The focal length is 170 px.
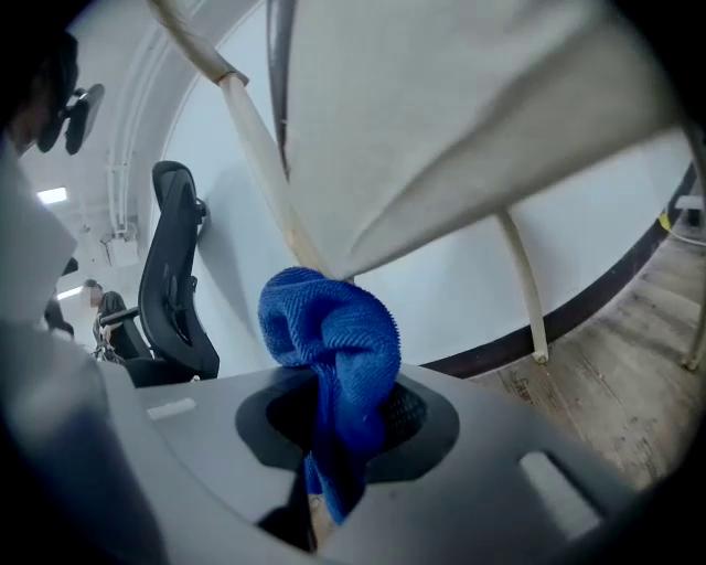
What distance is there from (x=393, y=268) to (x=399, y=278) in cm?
2.6

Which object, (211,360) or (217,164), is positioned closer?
(211,360)

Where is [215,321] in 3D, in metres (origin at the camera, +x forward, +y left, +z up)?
(0.798, 0.789, -0.241)

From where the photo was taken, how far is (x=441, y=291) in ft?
1.068

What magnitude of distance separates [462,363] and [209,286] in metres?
1.113

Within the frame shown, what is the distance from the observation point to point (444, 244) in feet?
0.988

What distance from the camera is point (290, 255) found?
45.2 centimetres

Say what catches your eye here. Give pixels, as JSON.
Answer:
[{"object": "blue cloth", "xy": [331, 330]}, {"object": "chair leg", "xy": [256, 149]}]

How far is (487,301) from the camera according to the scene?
294 millimetres

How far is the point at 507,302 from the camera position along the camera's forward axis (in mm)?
275

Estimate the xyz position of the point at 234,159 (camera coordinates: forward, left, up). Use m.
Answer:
(0.457, 0.429, 0.440)

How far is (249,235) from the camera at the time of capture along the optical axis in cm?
50.8

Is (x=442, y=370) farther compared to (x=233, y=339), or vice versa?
(x=233, y=339)

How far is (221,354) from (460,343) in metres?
1.324

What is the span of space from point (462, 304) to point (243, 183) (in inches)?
28.69

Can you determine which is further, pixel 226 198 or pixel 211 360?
pixel 226 198

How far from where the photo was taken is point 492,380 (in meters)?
0.299

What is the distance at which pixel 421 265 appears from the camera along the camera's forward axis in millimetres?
328
